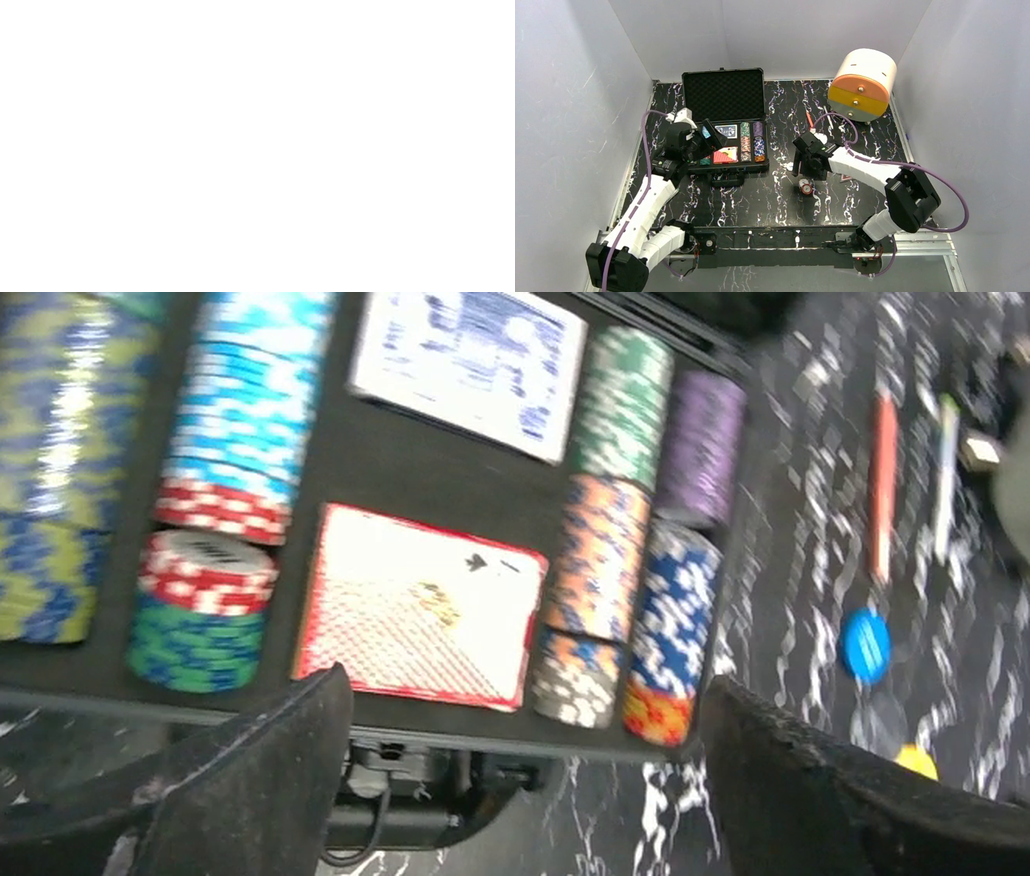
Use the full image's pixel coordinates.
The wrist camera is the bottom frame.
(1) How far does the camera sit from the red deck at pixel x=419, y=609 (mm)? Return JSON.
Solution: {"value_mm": 258}
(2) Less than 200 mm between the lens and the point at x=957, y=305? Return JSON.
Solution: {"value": false}
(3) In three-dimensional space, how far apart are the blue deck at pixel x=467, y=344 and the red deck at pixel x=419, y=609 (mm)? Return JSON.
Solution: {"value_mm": 106}
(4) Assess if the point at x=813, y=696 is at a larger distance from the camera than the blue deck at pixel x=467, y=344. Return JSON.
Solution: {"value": true}
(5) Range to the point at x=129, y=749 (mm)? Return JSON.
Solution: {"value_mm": 264}
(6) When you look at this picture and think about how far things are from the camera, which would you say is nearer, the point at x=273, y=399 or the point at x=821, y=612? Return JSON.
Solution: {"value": "point at x=273, y=399"}
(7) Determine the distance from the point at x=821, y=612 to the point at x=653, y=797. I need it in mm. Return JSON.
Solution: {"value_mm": 186}
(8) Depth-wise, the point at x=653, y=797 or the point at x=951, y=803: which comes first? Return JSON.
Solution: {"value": "point at x=951, y=803"}
